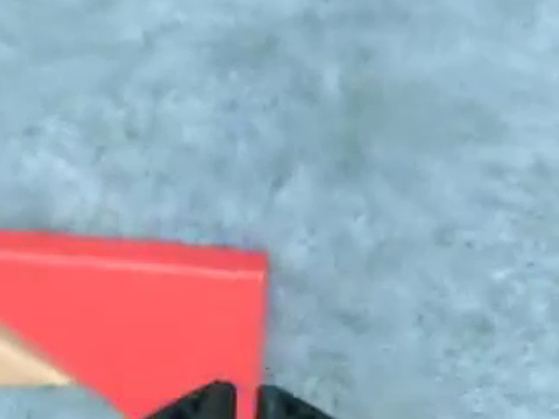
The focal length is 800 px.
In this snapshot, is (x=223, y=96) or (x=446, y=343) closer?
(x=223, y=96)

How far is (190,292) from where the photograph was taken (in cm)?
15.4

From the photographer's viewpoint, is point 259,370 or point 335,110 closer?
point 335,110

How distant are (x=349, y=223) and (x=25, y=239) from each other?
62 mm

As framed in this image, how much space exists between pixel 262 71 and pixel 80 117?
0.110 feet

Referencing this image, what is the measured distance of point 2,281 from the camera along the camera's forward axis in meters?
0.155

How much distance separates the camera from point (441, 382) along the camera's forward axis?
16.9cm

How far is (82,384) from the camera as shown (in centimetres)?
17.3

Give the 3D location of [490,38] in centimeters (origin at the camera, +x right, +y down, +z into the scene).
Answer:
(3.4, -2.7, 12.9)

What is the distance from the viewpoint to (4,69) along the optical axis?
0.138 meters

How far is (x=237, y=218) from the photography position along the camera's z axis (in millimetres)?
151

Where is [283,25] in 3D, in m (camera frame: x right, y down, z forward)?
(0.001, -0.029, 0.130)

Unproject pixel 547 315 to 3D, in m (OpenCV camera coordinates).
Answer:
(0.053, 0.021, 0.157)

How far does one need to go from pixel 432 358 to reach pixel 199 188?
0.061 m

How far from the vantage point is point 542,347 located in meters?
0.162

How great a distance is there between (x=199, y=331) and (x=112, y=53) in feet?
0.189

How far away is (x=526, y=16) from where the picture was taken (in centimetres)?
12.7

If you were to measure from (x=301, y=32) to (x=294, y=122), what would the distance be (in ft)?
0.053

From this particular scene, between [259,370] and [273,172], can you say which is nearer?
[273,172]

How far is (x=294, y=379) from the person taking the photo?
0.172m
